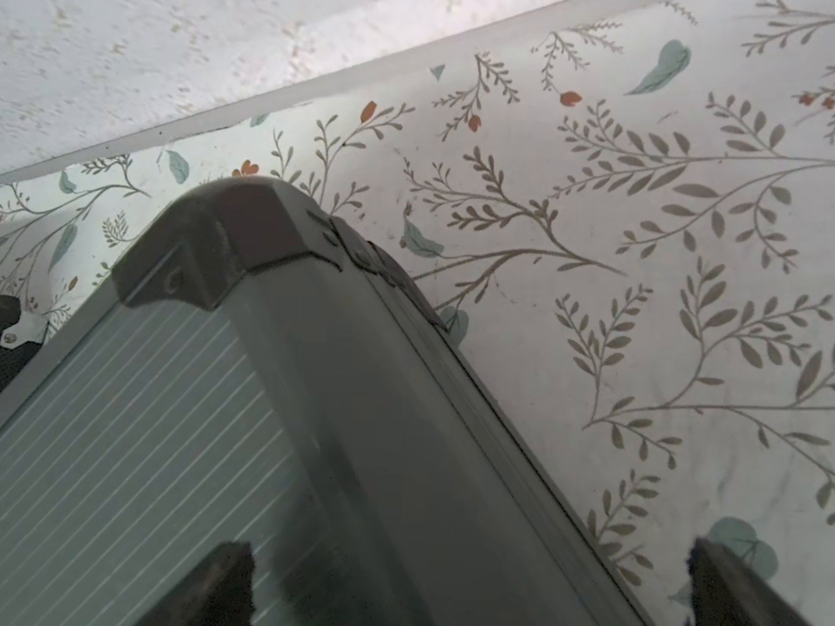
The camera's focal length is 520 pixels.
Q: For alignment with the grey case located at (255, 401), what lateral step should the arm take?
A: Estimate: 5.0 centimeters left.
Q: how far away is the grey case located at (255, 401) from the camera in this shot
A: The camera is 11.9 centimeters from the grey case located at (255, 401).
